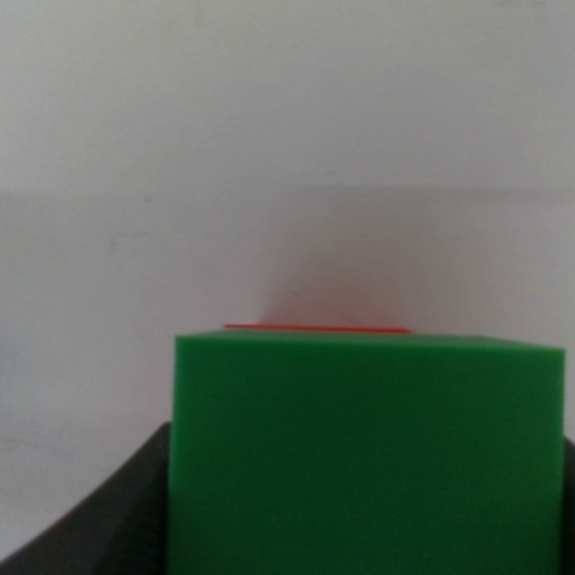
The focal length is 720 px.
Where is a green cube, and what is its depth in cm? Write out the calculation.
Position in the image: (368, 441)
Endpoints: (171, 452), (561, 452)
Size in the image = 561 - 171 = 390 px
True size ≈ 5.3 cm
Distance = focal length * true size / size in the image = 720 * 5.3 / 390 = 9.8 cm
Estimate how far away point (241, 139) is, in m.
0.243
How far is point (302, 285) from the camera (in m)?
0.239
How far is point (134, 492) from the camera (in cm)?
9.1
